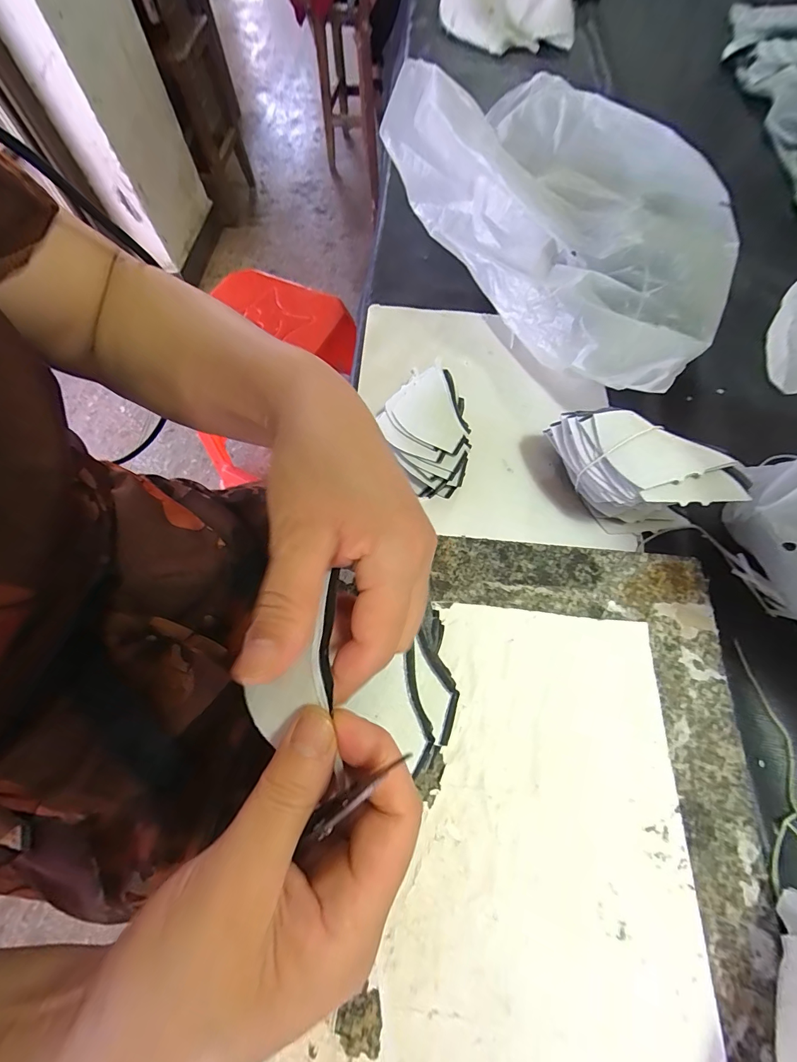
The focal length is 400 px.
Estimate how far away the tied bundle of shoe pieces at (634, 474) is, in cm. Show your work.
Edge pixels: (566, 473), (737, 462)
Physical span ≈ 14.0 cm
Apparent span = √((737 − 566)² + (473 − 462)²) = 171 px
Distance from the camera = focal length × physical span / apparent span = 400 × 14.0 / 171 = 32.7 cm
